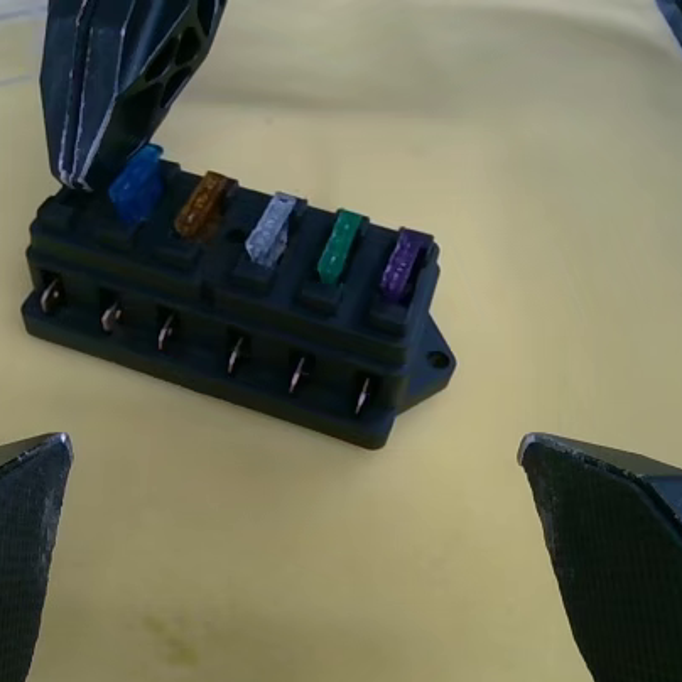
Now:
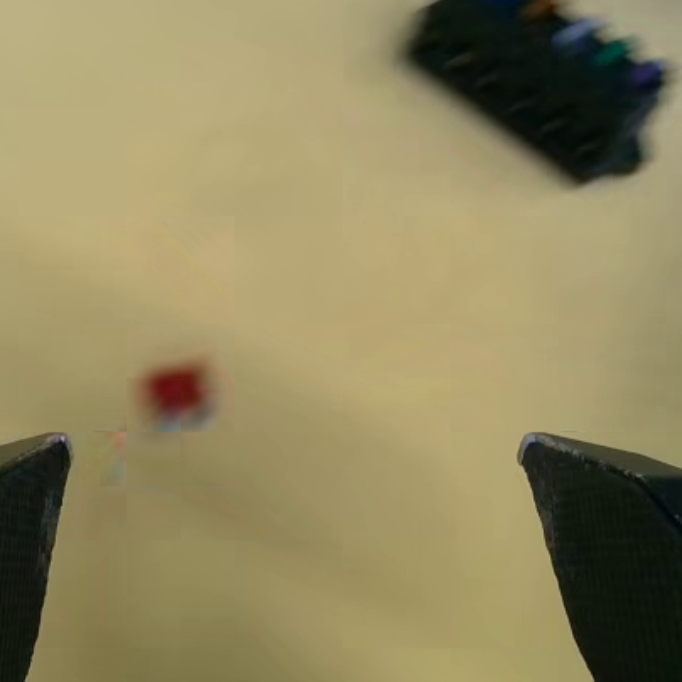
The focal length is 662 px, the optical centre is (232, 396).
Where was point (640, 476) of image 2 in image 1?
on the gripper
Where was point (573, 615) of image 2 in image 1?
on the gripper
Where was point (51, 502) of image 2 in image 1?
on the gripper
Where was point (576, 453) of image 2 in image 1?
on the gripper
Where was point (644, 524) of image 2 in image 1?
on the gripper
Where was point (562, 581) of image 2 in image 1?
on the gripper
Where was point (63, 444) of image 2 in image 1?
on the gripper
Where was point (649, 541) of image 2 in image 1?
on the gripper
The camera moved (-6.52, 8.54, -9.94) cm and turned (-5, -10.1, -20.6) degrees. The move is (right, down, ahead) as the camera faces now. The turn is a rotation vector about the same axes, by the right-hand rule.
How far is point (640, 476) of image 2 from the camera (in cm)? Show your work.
Match in image 1: it moves with the camera, so can't triangulate
Depth by eye: about 7.5 cm
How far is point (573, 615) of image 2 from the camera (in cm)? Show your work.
Match in image 1: it moves with the camera, so can't triangulate
Depth by eye: about 8.9 cm
